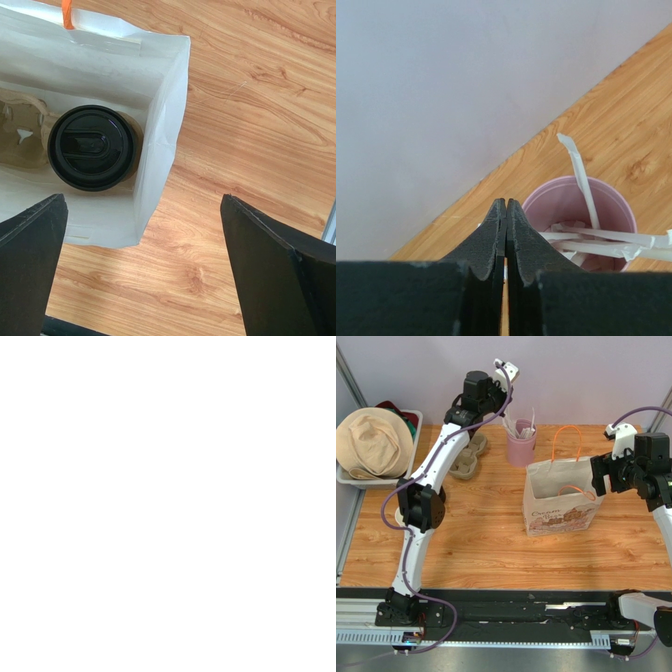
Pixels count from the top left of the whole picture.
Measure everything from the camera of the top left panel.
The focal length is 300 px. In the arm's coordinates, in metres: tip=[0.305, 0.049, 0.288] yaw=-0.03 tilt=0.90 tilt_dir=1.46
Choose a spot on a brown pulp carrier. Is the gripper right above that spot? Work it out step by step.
Brown pulp carrier: pixel (1, 123)
Going straight down, the gripper lands at: (140, 198)
Offset right in the picture ≈ -0.164 m
Offset up in the picture ≈ 0.081 m
Picture right, in the arm's axes = (cos(yaw), sin(yaw)) = (cos(-0.03), sin(-0.03)) = (1.000, -0.030)
Picture up, in the arm's axes = (-sin(yaw), cos(yaw)) = (0.030, 1.000)
Move = offset right × picture right + offset up × picture up = -0.164 × (1.000, -0.030) + 0.081 × (0.030, 1.000) = (-0.162, 0.086) m
New position = tip + move = (0.305, 0.049) + (-0.162, 0.086) = (0.143, 0.135) m
Distance to move = √((-0.162)² + 0.086²) = 0.183 m
Lined up (within 0.02 m)? 0.183 ≥ 0.02, so no
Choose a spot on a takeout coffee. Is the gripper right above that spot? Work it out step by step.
Takeout coffee: pixel (92, 147)
Going straight down, the gripper lands at: (140, 198)
Offset right in the picture ≈ -0.037 m
Offset up in the picture ≈ 0.040 m
Picture right, in the arm's axes = (cos(yaw), sin(yaw)) = (cos(-0.03), sin(-0.03)) = (1.000, -0.030)
Picture up, in the arm's axes = (-sin(yaw), cos(yaw)) = (0.030, 1.000)
Move = offset right × picture right + offset up × picture up = -0.037 × (1.000, -0.030) + 0.040 × (0.030, 1.000) = (-0.036, 0.041) m
New position = tip + move = (0.305, 0.049) + (-0.036, 0.041) = (0.269, 0.090) m
Distance to move = √((-0.036)² + 0.041²) = 0.055 m
Lined up (within 0.02 m)? 0.055 ≥ 0.02, so no
